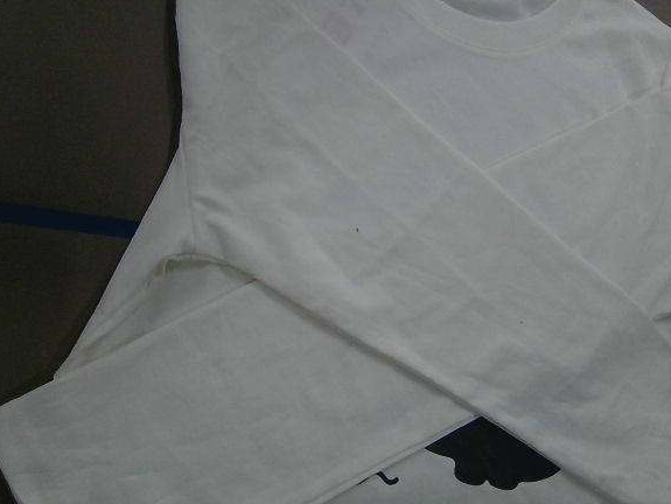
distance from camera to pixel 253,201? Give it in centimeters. 31.7
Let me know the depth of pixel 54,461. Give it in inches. 10.5
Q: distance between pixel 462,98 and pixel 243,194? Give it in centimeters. 17.0
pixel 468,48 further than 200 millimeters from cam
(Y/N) Y
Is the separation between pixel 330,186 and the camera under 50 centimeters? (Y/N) Y
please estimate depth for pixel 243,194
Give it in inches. 12.4
